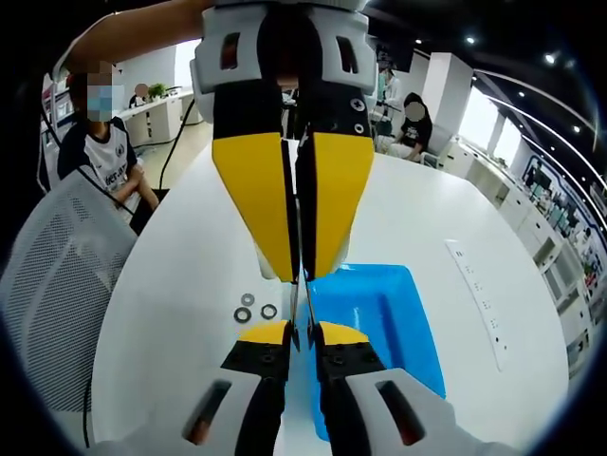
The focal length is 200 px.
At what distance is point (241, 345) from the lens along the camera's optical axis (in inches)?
2.95

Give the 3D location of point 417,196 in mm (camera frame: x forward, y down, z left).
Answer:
(471, -96, -301)

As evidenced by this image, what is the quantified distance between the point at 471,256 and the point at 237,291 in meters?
0.460

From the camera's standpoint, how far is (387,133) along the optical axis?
2.091 m

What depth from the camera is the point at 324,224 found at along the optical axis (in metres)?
0.062

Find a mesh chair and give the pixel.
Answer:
[65, 257]

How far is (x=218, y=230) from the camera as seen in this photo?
285mm

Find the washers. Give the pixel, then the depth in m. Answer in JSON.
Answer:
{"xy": [248, 299], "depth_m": 0.215}

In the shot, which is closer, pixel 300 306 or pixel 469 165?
pixel 300 306

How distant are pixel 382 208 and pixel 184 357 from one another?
415mm

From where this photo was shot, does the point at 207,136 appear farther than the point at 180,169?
Yes

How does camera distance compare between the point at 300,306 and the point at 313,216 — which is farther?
the point at 300,306

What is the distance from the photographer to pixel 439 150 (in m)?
1.728

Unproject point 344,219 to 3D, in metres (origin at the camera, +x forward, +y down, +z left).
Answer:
(0.063, -0.004, -0.012)

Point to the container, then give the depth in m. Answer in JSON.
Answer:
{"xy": [380, 314], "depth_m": 0.219}

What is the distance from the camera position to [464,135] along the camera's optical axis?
9.756ft

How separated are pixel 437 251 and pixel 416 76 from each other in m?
4.484

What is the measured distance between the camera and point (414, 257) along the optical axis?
0.993 feet

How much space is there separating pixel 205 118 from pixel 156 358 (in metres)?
0.226

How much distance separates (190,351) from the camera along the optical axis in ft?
0.508
